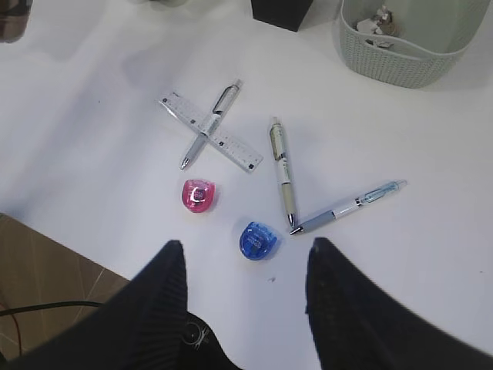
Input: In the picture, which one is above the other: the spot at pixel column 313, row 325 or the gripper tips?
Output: The gripper tips appear above the spot at pixel column 313, row 325 in the picture.
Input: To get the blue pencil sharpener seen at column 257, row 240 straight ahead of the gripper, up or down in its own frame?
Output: Move the gripper down.
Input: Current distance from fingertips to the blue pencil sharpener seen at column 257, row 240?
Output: About 0.316 m straight-line.
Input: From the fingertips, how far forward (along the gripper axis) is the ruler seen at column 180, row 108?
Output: The ruler seen at column 180, row 108 is 0.406 m ahead.
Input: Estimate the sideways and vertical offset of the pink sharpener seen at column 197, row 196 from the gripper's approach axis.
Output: Go 0.052 m to the left and 0.146 m down.
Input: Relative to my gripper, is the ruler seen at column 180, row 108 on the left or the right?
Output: Left, that's it.
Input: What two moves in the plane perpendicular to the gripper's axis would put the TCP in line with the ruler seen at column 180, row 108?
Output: In gripper coordinates, pointing the fingers straight at the ruler seen at column 180, row 108 calls for a shift of 0.079 m to the left and 0.063 m down.
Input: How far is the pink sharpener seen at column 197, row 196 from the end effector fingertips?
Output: 0.345 m, roughly.
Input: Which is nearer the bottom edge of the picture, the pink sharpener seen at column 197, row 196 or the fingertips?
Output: The fingertips are closer to the bottom edge than the pink sharpener seen at column 197, row 196.
